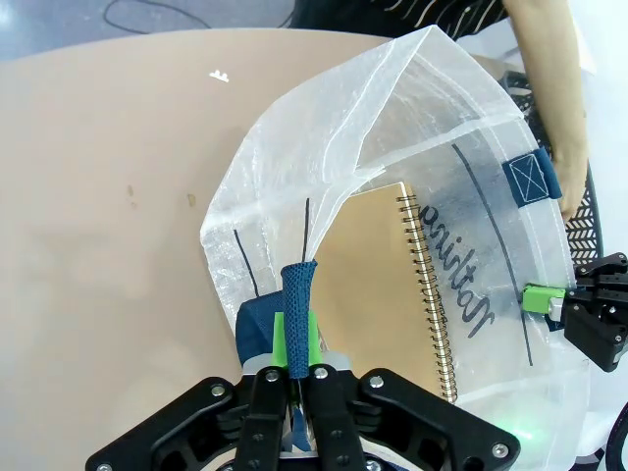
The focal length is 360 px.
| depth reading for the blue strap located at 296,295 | 118 mm |
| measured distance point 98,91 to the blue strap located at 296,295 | 319 mm |
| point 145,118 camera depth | 314 mm |
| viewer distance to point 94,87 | 291 mm |
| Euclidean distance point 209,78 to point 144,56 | 77 mm |
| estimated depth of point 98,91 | 293 mm |
